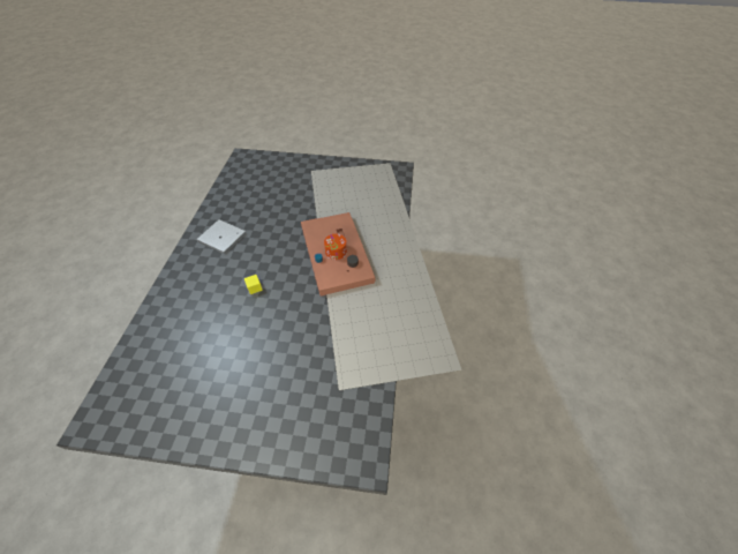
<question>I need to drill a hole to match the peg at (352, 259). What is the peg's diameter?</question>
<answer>26 mm.</answer>
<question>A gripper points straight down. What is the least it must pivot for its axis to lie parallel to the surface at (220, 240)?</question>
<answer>90°.</answer>
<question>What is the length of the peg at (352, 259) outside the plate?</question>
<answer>15 mm.</answer>
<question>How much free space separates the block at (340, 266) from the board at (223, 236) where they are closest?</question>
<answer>138 mm.</answer>
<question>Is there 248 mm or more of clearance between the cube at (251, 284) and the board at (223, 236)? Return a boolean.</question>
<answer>False</answer>
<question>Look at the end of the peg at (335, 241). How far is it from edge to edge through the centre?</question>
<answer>50 mm.</answer>
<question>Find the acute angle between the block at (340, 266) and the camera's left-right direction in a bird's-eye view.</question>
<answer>73°.</answer>
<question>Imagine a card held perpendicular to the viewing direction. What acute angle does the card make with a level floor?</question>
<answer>38°.</answer>
